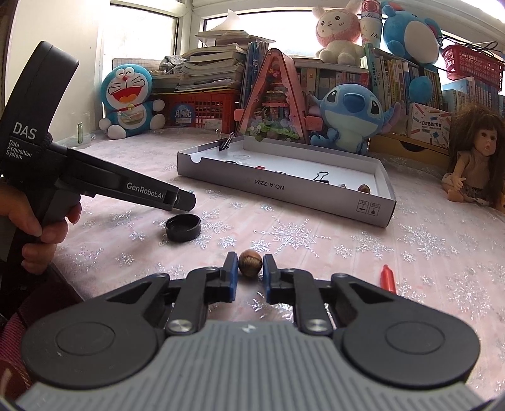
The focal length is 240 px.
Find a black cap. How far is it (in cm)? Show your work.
Position in the image: (183, 227)
Edge pixels: (165, 231), (201, 225)
Size in the image = sqrt((201 - 165)**2 + (231 - 225)**2) = 36 px
True size ~ 3.2 cm
Distance = focal length * true size / size in the image = 240 * 3.2 / 36 = 21.3 cm
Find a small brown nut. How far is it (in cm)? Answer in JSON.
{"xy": [249, 262], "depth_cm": 14.7}
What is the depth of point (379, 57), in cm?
49.5
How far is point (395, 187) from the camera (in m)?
0.376
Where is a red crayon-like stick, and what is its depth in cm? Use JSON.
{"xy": [387, 279], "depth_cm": 15.6}
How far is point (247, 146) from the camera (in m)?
0.524
